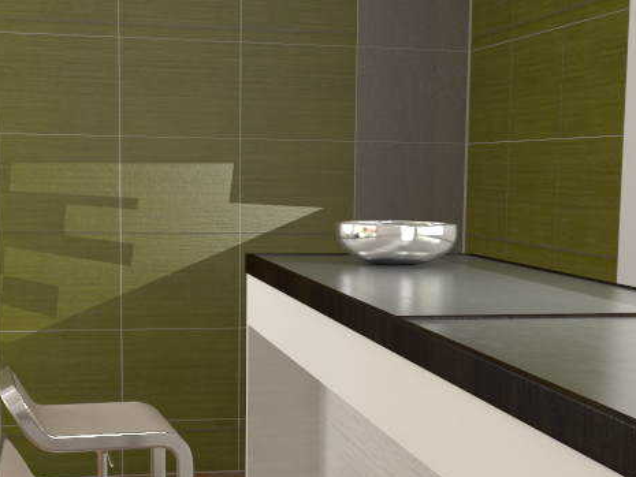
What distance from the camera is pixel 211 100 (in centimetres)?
535

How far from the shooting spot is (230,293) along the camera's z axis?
5.42m

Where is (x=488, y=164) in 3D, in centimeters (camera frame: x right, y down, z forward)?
(75, -32, 534)

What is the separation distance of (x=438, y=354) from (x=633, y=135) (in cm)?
254

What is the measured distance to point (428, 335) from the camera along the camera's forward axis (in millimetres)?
1729

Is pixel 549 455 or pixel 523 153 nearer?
pixel 549 455

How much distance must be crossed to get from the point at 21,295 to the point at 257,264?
235 cm

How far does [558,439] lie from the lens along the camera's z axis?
1.28m

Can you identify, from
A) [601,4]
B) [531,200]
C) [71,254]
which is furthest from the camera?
[71,254]

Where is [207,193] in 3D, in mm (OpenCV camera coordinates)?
(-485, -195, 5370)

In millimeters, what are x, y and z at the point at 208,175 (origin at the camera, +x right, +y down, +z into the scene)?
(-478, -272, 5367)

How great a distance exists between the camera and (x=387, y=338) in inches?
76.4

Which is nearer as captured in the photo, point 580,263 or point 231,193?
point 580,263

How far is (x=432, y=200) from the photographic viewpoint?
5593 millimetres

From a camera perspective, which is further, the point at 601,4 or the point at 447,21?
the point at 447,21

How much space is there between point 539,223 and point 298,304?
7.57 ft

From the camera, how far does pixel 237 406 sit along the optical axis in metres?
5.45

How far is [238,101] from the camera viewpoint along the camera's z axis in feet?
17.6

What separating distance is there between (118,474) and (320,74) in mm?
1994

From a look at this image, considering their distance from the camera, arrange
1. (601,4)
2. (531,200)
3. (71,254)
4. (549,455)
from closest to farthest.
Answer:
1. (549,455)
2. (601,4)
3. (531,200)
4. (71,254)

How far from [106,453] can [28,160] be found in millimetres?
2442

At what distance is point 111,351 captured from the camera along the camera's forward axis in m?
5.32

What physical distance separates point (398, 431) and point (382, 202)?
12.1 feet
